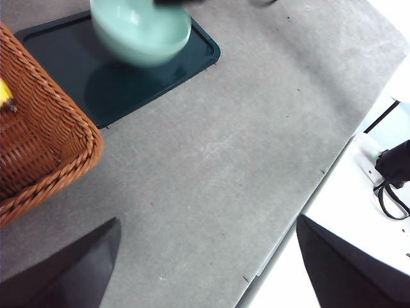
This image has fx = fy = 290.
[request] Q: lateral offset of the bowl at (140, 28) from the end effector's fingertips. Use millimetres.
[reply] left 100 millimetres
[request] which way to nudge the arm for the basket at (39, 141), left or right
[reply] left
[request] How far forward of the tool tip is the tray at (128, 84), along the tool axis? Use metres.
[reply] 0.302 metres
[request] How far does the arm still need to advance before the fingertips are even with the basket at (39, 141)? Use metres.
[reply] 0.195 metres
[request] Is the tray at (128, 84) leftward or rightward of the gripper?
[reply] left
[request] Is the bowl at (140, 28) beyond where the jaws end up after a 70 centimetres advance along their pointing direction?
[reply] nope
